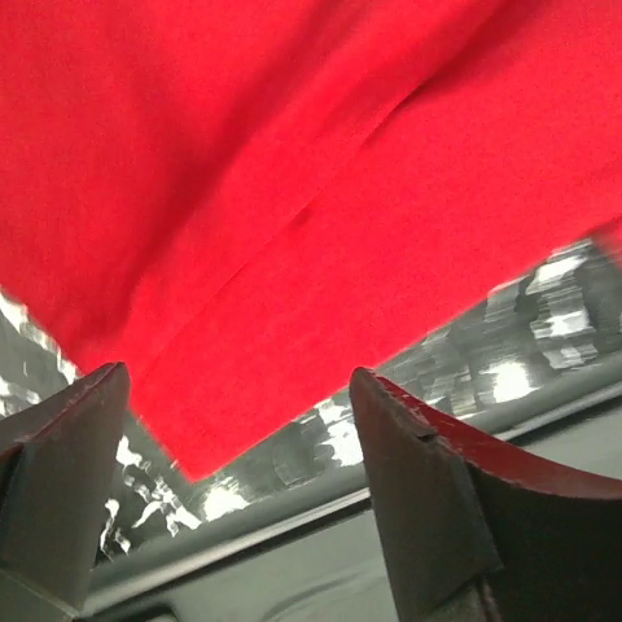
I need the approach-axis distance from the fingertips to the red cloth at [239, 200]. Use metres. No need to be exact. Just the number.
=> 0.12
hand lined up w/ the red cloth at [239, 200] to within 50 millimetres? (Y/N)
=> Y
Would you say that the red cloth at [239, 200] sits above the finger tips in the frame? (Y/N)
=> Y
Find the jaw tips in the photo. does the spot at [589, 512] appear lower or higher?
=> lower
